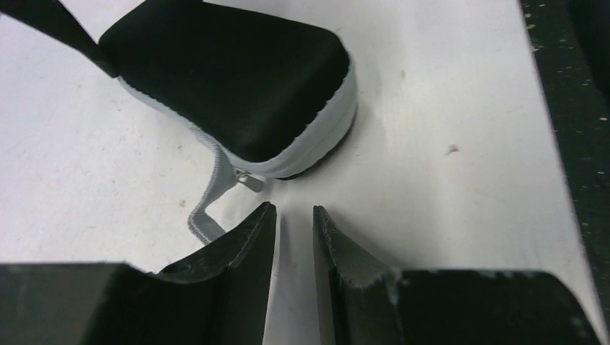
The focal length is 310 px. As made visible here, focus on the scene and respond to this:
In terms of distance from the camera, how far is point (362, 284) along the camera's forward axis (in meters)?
0.04

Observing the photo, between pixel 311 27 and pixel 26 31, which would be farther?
pixel 26 31

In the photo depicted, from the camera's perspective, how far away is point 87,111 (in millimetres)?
289

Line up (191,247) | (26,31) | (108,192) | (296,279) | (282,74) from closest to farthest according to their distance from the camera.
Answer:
(282,74)
(296,279)
(191,247)
(108,192)
(26,31)

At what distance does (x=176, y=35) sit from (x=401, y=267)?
16.5 centimetres

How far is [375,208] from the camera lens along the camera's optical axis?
0.14 meters

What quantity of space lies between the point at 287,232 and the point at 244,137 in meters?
0.06

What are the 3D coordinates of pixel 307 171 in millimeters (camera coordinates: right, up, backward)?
(2, 3, -166)

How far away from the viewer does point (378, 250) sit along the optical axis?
5.38 inches

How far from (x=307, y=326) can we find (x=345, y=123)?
9.3cm

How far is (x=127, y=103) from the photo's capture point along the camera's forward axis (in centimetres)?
26.4

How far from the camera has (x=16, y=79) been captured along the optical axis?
391 mm

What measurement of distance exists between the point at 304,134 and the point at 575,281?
0.360ft

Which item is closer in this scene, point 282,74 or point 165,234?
point 282,74

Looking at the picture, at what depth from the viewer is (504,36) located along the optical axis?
5.84 inches

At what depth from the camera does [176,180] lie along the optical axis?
0.20 metres

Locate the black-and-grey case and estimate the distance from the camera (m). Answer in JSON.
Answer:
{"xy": [229, 79], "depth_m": 0.137}

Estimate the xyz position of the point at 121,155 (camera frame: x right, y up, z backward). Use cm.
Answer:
(-14.1, 1.6, -24.1)
